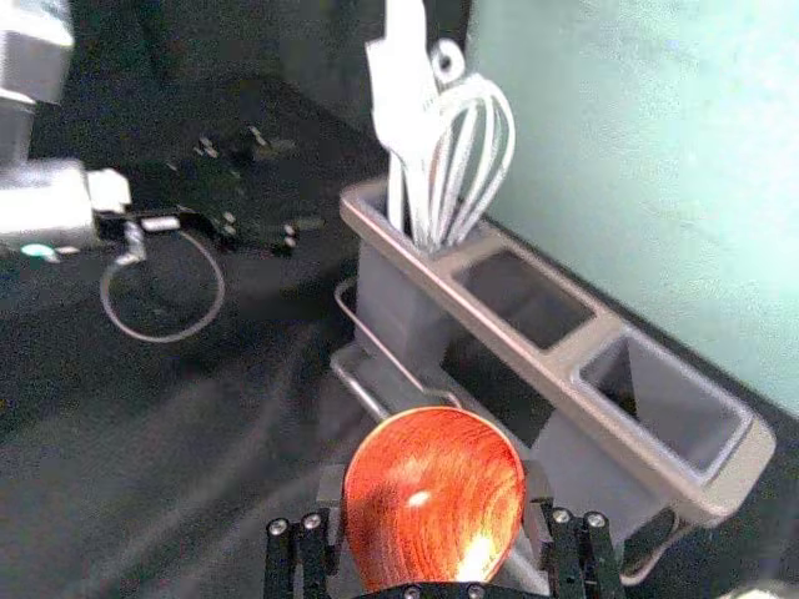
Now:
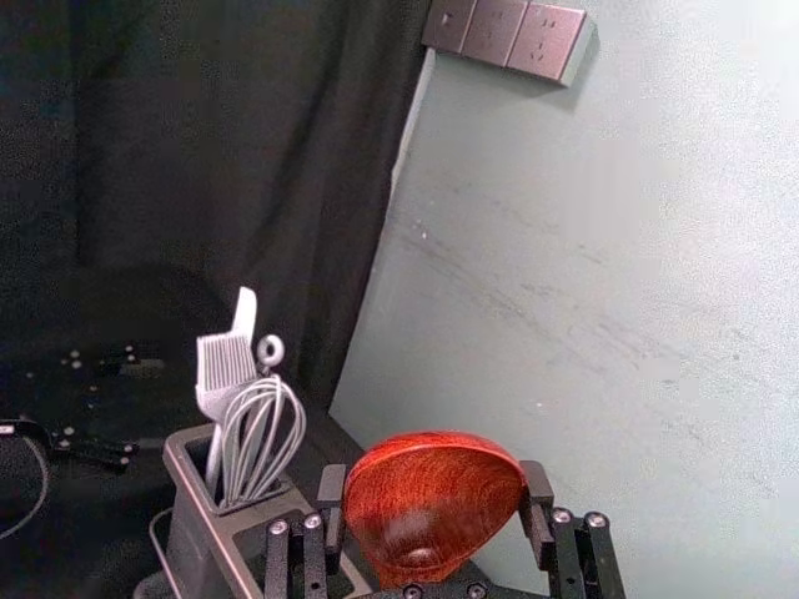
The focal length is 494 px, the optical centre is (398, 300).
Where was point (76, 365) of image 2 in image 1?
[212, 153]
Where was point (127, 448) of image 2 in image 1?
[289, 230]
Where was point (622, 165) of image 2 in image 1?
out of view
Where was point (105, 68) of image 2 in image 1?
out of view
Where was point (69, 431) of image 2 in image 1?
[230, 217]
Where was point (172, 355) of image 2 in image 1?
[284, 157]
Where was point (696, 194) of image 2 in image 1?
out of view
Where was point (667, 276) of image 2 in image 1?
out of view
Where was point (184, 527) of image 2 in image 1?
[377, 287]
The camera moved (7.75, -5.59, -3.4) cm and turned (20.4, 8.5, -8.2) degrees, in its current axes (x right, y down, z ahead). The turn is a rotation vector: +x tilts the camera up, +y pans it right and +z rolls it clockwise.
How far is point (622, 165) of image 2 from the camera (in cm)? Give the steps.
In image 1: out of view, so can't triangulate
Estimated depth ≈ 64.8 cm
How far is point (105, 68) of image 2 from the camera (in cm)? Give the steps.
In image 1: out of view, so can't triangulate
Estimated depth ≈ 62.6 cm
